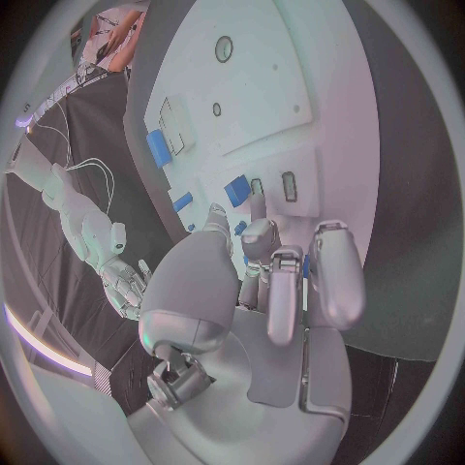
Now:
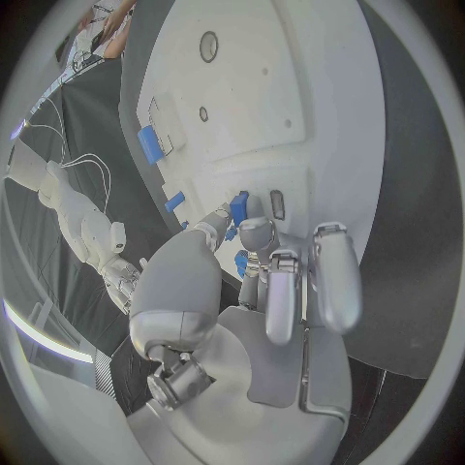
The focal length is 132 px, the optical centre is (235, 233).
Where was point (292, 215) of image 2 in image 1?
[303, 195]
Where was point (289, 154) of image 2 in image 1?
[298, 138]
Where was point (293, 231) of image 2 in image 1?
[304, 211]
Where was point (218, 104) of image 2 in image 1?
[231, 98]
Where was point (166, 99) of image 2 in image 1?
[177, 99]
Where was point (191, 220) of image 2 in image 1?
[197, 222]
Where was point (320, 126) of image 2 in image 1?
[323, 109]
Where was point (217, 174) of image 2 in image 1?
[228, 168]
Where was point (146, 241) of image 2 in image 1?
[149, 253]
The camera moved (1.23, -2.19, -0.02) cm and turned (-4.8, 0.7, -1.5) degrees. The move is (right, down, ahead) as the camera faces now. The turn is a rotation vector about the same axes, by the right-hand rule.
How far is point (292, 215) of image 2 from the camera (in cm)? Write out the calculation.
In image 1: (303, 195)
Lens distortion: too large to triangulate
Depth by eye ≈ 10.4 cm
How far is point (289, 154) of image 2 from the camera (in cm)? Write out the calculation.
In image 1: (298, 138)
Lens distortion: too large to triangulate
Depth by eye ≈ 8.4 cm
